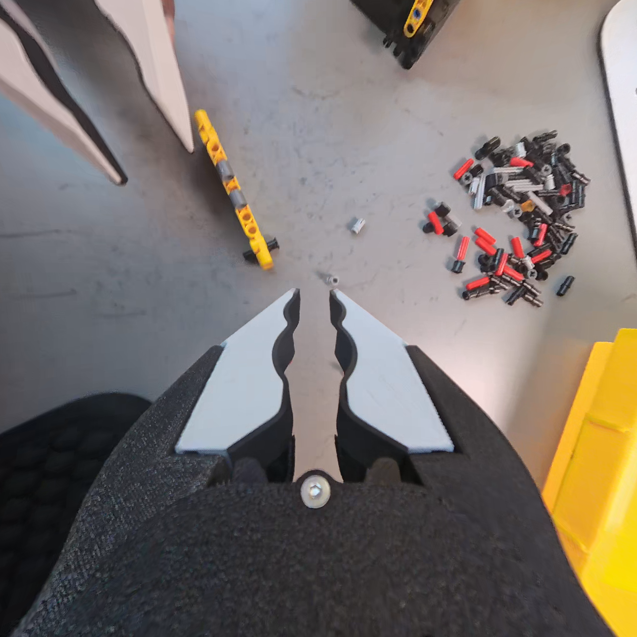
> How far from the camera would you say the small grey bush near <332, 280> is? (in millimetres) Roughly is fine.
175 mm
> Which sits in front relative to the camera, the point at <60, 437> or the point at <372, 27>?
the point at <60, 437>
> Find out if the single grey connector near <357, 226> is farther than 100 mm from the camera
(yes/no)
yes
> From the camera's point of view, is the point at <382, 14> or the point at <371, 373> farther away?
the point at <382, 14>
> Please tell me whether the point at <56, 422> or the point at <138, 487> is farther from the camera.
the point at <56, 422>
> Estimate depth: the point at <292, 375>. (in millimetres) Roughly is fine.
184 mm
> how far is the single grey connector near <357, 226> from the small grey bush near <332, 280> in real life
(in millimetres) Roughly is fine.
40 mm
